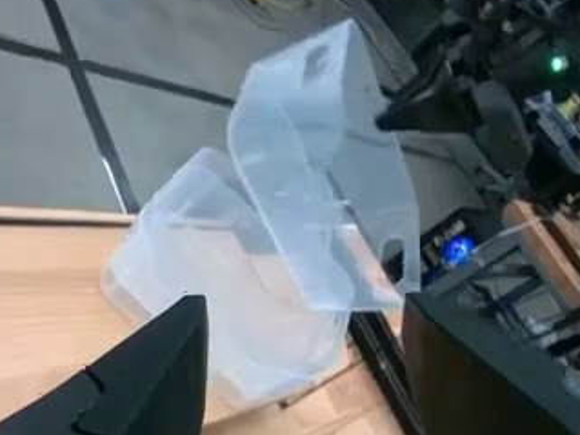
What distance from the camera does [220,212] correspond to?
52.3cm

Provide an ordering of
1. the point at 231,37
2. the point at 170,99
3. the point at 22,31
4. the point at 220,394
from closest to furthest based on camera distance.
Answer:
the point at 220,394
the point at 22,31
the point at 170,99
the point at 231,37

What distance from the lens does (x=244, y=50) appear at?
3405 mm

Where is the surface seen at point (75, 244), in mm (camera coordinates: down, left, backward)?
(24, 187, -501)

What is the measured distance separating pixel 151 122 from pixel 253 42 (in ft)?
4.846

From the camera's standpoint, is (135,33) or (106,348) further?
(135,33)

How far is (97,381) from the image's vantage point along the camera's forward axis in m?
0.069

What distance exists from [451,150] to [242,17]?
7.232ft

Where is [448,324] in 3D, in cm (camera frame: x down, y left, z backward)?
(1.6, -2.4, -9.0)

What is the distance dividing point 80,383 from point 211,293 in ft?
1.406

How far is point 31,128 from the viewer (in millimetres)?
1826

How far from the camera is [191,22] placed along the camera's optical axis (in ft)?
10.325

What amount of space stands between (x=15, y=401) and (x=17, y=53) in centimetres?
192.5

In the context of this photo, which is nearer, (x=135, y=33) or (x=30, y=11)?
(x=30, y=11)

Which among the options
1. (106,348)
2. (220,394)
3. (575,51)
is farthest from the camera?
(220,394)

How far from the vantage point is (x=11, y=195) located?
1.607 m

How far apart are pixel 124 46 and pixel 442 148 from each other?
3.067 metres

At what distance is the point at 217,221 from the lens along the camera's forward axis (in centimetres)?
51.7

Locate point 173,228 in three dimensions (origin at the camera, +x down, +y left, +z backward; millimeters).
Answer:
(9, 99, -494)

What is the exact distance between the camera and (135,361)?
76mm

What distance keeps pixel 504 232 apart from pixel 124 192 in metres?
1.305

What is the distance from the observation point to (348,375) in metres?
0.748

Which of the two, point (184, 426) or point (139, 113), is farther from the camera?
point (139, 113)
